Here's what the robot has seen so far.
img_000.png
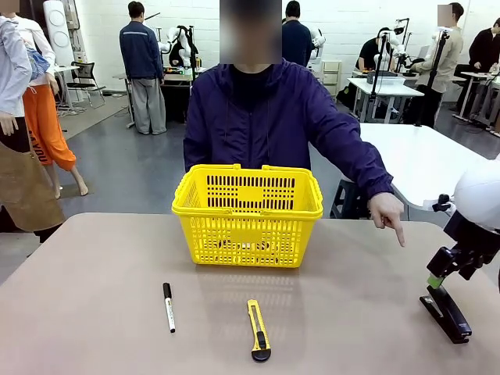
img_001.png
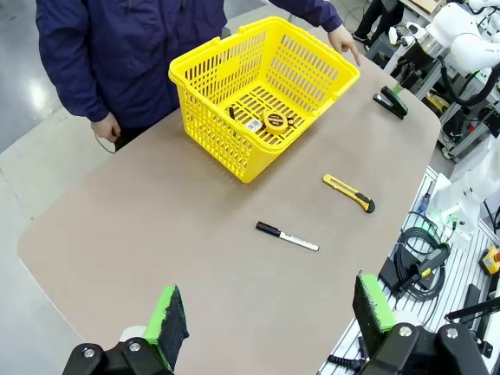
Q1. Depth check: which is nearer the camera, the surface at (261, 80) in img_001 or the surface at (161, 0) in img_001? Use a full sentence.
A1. Of the surface at (161, 0) in img_001 and the surface at (261, 80) in img_001, the one nearer the lens is the surface at (161, 0) in img_001.

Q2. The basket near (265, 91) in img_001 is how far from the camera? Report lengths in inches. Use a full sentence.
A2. The distance from the camera to the basket near (265, 91) in img_001 is 31.6 in.

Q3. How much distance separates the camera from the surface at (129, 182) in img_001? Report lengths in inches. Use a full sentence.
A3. The depth of the surface at (129, 182) in img_001 is 23.7 in.

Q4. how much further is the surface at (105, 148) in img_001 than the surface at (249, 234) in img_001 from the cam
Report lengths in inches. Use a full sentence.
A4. The surface at (105, 148) in img_001 is more remote from the camera than the surface at (249, 234) in img_001 by 39.1 in.

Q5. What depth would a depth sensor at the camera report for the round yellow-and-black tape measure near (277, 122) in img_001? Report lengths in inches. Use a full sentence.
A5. The round yellow-and-black tape measure near (277, 122) in img_001 appears at a camera distance of 29.1 in.

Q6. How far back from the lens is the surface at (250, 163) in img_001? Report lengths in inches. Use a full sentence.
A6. The surface at (250, 163) in img_001 has a depth from the camera of 22.5 in.

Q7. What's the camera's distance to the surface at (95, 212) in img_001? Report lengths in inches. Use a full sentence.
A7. Looking through the camera, the surface at (95, 212) in img_001 is about 21.9 in away.

